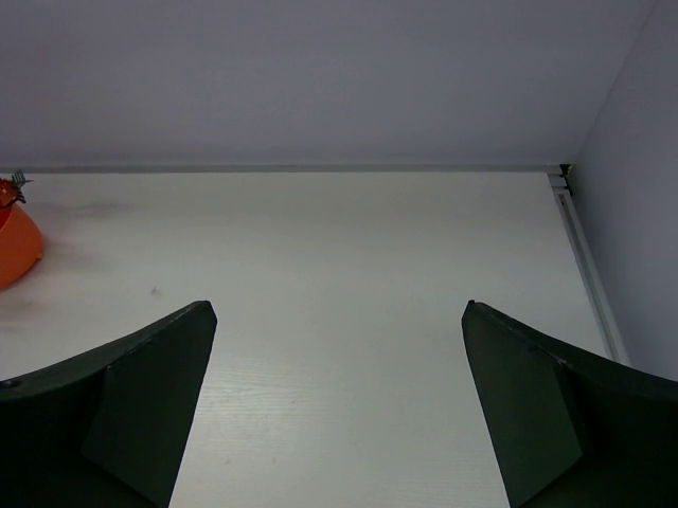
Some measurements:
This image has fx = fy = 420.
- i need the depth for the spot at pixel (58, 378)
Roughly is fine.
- 0.08 m
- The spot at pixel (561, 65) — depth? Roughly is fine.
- 0.59 m
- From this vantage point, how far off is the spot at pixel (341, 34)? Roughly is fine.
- 0.58 m
